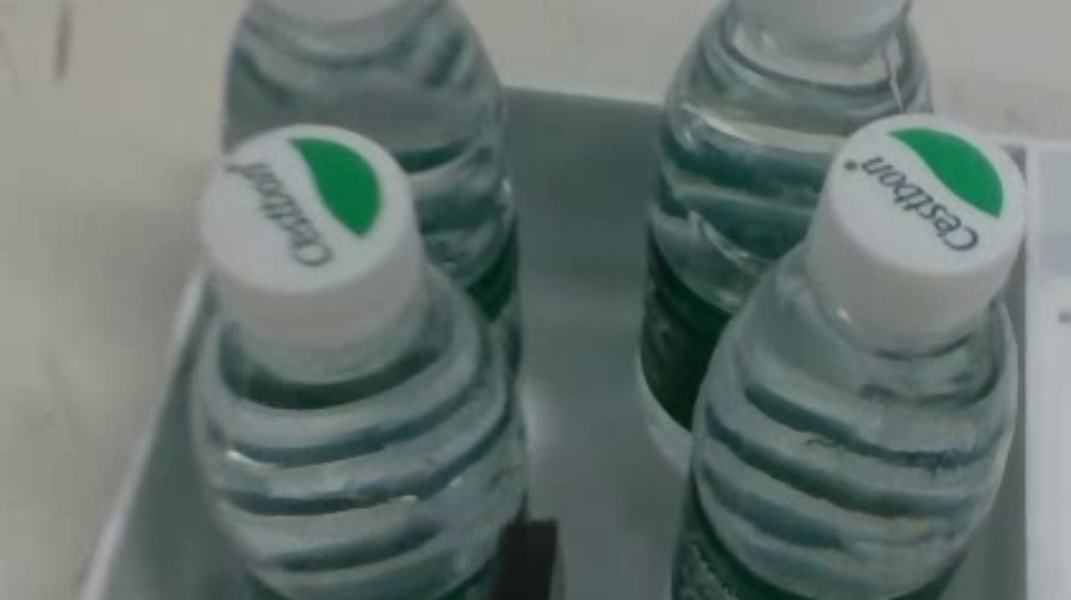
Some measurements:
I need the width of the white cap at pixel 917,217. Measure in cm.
3.0
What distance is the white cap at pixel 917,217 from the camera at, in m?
0.231
